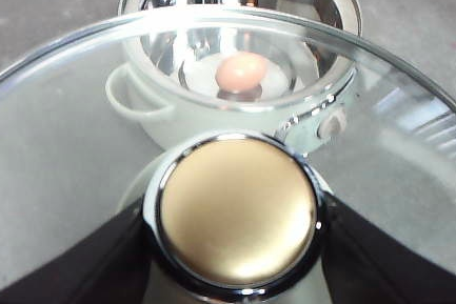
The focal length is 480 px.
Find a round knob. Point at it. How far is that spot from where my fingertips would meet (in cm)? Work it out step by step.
Where the fingertips would meet: at (234, 208), depth ≈ 13.3 cm
Round knob: at (238, 203), depth ≈ 10.6 cm
Forward = object depth - fingertip depth = 10.6 - 13.3 = -2.7 cm
Right of the fingertips ≈ 0.1 cm
Down from the fingertips ≈ -0.7 cm
Total distance = √(forward² + right² + down²) = √((-2.7)² + 0.1² + (-0.7)²) = 2.8 cm
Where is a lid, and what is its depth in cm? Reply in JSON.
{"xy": [36, 161], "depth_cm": 50.9}
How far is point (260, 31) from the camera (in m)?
0.212
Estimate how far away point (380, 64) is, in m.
0.198
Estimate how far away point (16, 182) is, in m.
0.495
